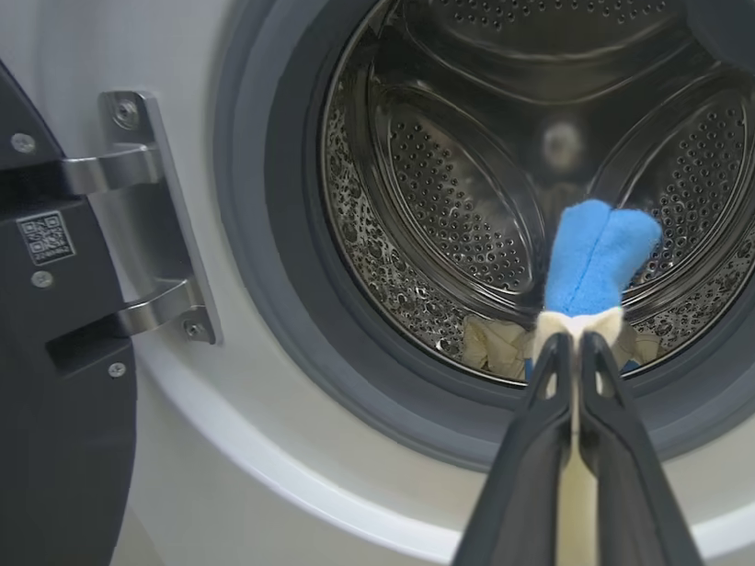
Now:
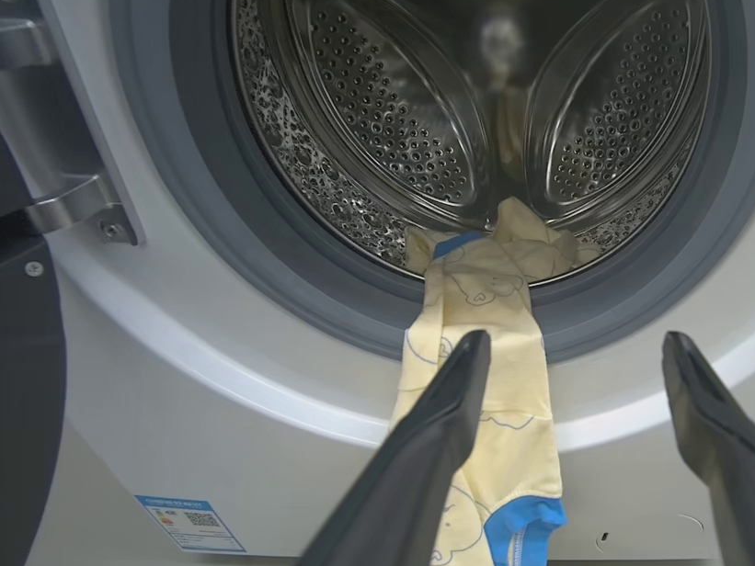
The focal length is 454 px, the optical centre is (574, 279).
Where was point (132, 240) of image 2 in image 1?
[211, 339]
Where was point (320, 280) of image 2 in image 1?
[382, 381]
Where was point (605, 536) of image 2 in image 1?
out of view
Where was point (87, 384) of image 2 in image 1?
[151, 476]
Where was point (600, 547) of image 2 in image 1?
out of view
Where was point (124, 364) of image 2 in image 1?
[188, 459]
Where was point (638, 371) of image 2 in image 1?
[709, 489]
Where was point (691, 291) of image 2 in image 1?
out of view
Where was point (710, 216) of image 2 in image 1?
out of view
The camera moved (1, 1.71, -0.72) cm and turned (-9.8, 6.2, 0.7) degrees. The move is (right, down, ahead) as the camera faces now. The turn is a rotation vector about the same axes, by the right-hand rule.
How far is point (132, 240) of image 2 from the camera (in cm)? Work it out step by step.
Match in image 1: (211, 339)
Lens distortion: too large to triangulate
Depth ≈ 24.5 cm
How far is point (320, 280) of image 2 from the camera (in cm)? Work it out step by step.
Match in image 1: (382, 381)
Lens distortion: small
With the camera's turn undone = (382, 381) rotated by (9.8, -6.2, -0.7) degrees = (327, 308)
Shift in y = 308 − 280 = 28 px
Pixels from centre = 308 − 279 = 29 px
Depth = (focal length × move down − pixels from centre × move ahead) / shift = (454 × 1.71 − 29 × (-0.72)) / 28 = (776.34 − (-20.88)) / 28 = 797.22 / 28 = 28.5 cm
